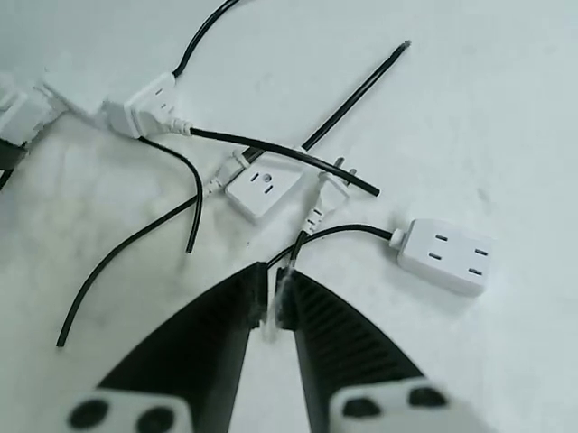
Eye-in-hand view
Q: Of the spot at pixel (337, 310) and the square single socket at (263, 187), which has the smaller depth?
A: Looks like the spot at pixel (337, 310).
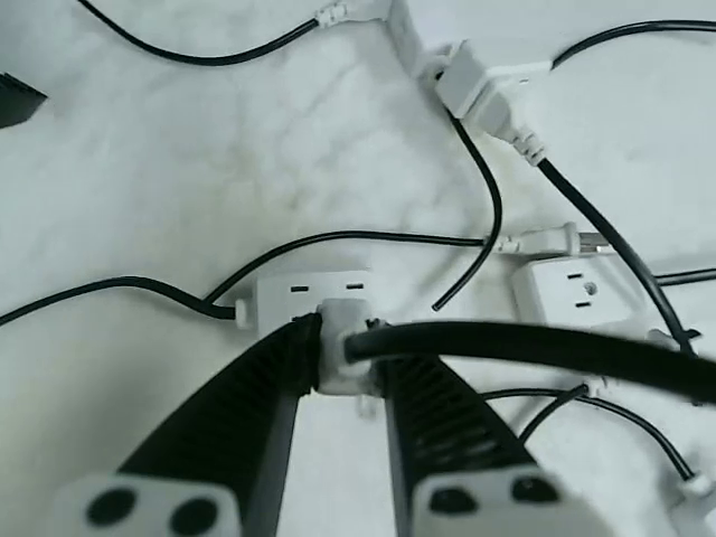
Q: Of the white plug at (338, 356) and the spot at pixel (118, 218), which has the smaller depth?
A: Looks like the white plug at (338, 356).
